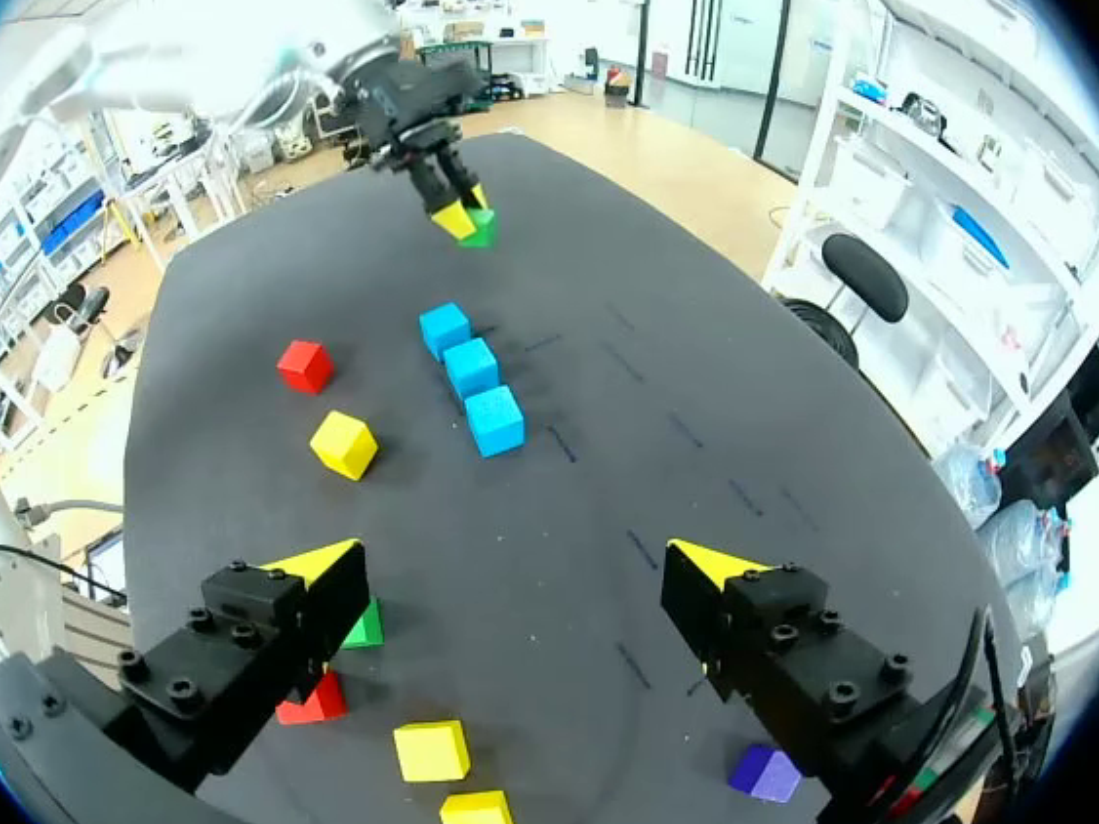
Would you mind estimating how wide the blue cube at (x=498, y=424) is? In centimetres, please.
Roughly 3.3 centimetres

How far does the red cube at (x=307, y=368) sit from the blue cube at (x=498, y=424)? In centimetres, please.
Roughly 16.1 centimetres

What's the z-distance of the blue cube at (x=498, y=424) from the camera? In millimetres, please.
Roughly 252 millimetres

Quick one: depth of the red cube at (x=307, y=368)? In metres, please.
Roughly 0.285 metres

